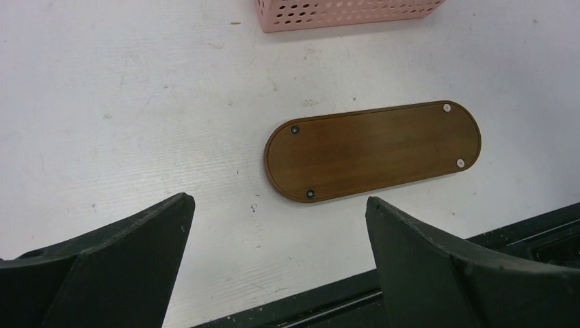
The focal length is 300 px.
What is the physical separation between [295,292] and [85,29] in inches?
15.34

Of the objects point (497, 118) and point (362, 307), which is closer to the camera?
point (362, 307)

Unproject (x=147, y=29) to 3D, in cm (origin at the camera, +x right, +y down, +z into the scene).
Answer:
(-16.9, -16.7, 35.3)

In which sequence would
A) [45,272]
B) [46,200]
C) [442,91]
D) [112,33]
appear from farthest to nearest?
[442,91]
[112,33]
[46,200]
[45,272]

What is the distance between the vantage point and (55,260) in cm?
6.6

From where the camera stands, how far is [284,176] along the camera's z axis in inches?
13.28

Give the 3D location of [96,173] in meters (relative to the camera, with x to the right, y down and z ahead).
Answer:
(-0.206, 0.006, 0.315)

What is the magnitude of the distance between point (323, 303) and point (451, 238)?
0.971 feet

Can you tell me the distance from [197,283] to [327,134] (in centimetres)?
22.4

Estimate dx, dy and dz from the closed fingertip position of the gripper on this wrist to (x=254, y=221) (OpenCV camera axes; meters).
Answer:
(-0.035, 0.046, 0.196)

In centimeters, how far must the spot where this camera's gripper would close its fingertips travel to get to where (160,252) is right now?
5.9

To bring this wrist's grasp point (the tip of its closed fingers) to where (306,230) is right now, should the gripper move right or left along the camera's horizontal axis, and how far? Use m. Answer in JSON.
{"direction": "right", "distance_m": 0.027}

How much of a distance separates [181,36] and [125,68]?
7.7 centimetres

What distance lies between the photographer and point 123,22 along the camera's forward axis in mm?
347

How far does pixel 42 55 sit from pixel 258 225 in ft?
0.997

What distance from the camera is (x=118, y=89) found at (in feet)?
1.096

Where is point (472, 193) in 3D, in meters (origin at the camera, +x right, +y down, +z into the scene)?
(0.268, 0.037, 0.425)

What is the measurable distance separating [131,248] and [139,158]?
264 mm

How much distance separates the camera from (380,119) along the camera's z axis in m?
0.376

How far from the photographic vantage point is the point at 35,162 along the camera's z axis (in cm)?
30.3

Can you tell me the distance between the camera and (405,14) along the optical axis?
0.431 m

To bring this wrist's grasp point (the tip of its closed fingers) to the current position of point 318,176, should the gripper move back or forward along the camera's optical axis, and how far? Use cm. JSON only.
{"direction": "forward", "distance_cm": 19.6}

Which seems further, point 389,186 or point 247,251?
point 389,186

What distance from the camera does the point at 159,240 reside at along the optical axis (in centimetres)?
11.2

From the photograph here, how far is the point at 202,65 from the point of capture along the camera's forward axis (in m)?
0.362

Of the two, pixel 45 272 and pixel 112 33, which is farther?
pixel 112 33

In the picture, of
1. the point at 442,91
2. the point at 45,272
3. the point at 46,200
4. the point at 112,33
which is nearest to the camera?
the point at 45,272
